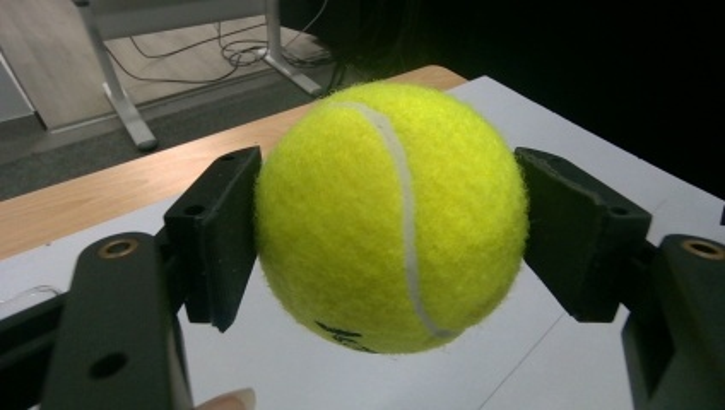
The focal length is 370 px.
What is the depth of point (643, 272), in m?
0.074
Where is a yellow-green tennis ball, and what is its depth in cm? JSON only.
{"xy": [390, 193], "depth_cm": 7.6}
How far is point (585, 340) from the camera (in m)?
0.287
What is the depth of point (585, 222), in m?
0.080
